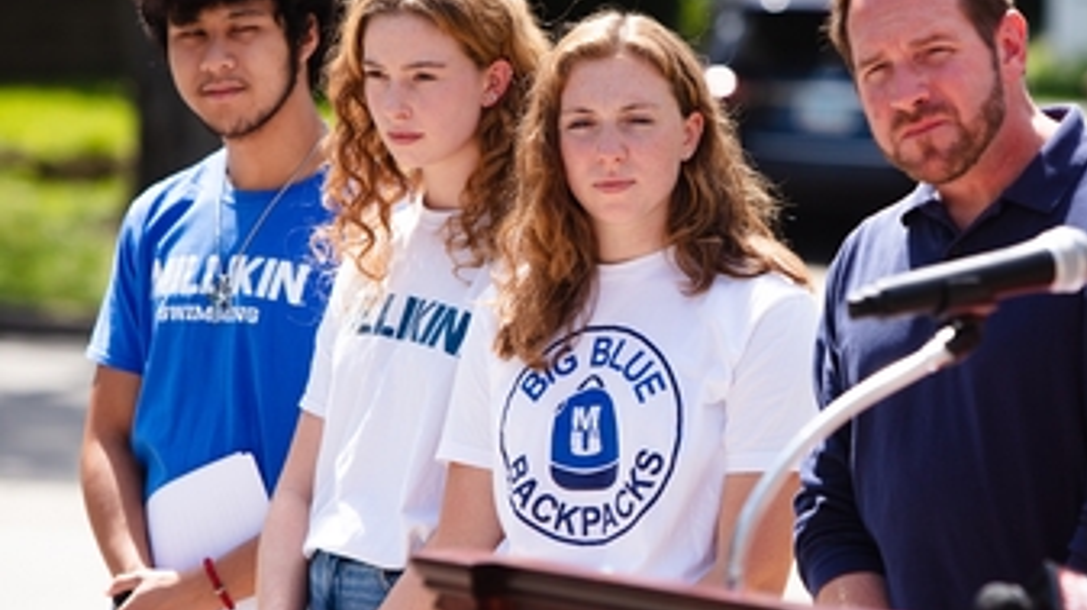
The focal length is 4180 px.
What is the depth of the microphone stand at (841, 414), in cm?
448.8
